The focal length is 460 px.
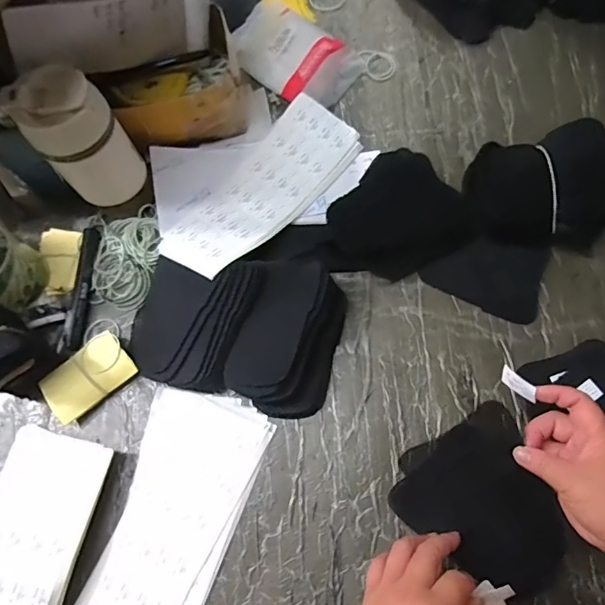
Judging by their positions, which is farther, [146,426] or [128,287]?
[128,287]

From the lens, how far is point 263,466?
1.570 ft

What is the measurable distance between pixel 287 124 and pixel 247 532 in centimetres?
48.2

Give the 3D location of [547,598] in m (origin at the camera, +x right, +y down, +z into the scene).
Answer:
(0.232, 0.281, 0.394)

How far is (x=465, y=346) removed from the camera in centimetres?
49.9

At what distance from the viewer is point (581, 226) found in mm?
499

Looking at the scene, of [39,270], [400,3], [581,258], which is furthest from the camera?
[400,3]

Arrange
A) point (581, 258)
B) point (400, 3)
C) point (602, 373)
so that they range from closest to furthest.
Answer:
point (602, 373) < point (581, 258) < point (400, 3)

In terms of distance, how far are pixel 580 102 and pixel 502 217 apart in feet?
0.719

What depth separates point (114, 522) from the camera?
476 mm

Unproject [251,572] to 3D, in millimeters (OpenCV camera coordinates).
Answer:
(-51, 267, 441)

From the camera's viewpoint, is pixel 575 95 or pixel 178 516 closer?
pixel 178 516

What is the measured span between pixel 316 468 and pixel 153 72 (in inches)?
19.90

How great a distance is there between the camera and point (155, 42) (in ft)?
1.896

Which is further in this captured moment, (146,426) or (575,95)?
(575,95)

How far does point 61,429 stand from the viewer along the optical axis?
522mm

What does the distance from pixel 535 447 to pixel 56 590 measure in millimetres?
453

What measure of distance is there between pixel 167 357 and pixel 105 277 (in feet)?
0.444

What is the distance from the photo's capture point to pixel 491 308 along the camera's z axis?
51.2 cm

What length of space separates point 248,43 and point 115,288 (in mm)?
366

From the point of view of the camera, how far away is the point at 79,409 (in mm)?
517

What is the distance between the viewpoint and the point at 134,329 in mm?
550

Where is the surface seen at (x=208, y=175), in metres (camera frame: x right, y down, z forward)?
(-0.114, -0.154, 0.613)
